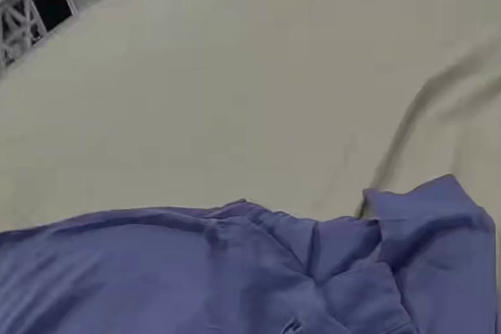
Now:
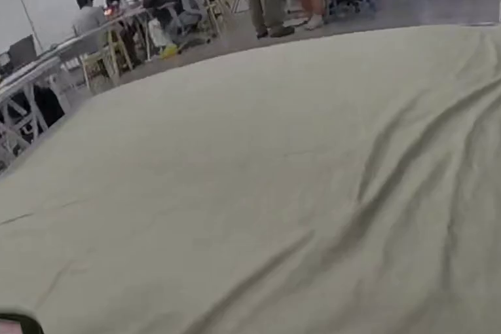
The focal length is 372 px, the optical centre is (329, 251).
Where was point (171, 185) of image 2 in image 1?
[139, 126]
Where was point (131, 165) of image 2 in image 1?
[104, 92]
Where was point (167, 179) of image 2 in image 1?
[136, 115]
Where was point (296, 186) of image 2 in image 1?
[298, 150]
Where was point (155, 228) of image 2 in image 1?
[105, 189]
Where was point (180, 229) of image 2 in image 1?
[133, 196]
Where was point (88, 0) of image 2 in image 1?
out of view
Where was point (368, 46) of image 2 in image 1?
out of view
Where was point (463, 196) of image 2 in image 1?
out of view
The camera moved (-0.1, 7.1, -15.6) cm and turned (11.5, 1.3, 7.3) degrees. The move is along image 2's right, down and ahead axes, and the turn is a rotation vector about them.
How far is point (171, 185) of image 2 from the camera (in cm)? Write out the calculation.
Match in image 1: (139, 126)
Lens distortion: too large to triangulate
Estimated depth ≈ 60.5 cm
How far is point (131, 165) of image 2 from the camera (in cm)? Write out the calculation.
Match in image 1: (104, 92)
Lens distortion: too large to triangulate
Estimated depth ≈ 70.6 cm
